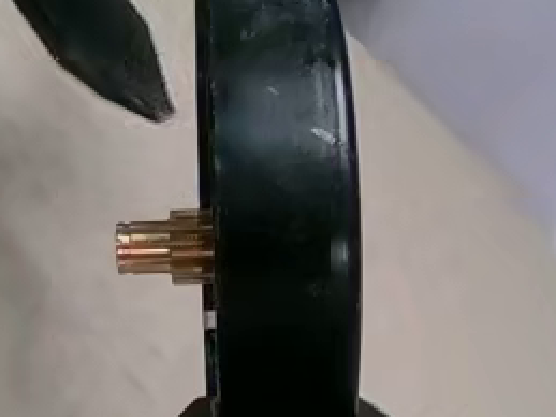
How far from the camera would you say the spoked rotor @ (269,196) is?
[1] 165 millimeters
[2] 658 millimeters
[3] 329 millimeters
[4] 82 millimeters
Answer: 4
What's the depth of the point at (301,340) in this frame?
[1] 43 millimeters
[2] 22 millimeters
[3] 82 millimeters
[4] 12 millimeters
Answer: 3
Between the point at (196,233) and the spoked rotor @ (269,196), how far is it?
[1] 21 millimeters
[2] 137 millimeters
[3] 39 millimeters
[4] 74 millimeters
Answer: 1
